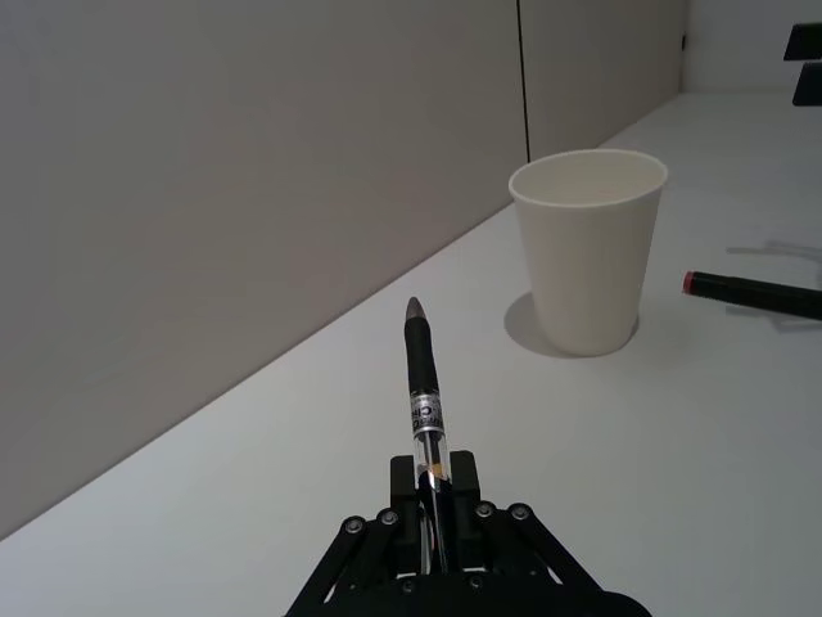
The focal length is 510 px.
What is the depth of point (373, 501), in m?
0.249
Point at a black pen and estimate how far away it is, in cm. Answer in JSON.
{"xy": [423, 386], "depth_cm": 17.8}
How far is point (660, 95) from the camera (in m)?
0.730
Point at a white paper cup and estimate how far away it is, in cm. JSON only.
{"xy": [591, 247], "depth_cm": 27.0}
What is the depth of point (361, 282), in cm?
42.9
